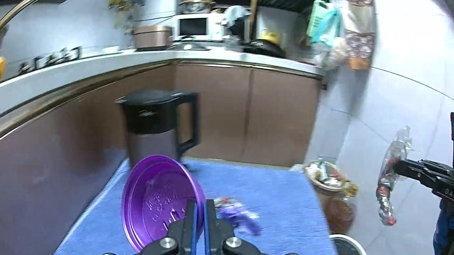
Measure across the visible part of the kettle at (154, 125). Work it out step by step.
True size: about 18.3 cm
Edges: (127, 130), (199, 118)
Size in pixels = sqrt((199 - 127)^2 + (130 - 118)^2) = 73 px
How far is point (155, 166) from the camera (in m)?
0.157
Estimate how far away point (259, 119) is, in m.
1.132
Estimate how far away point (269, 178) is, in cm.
54.9
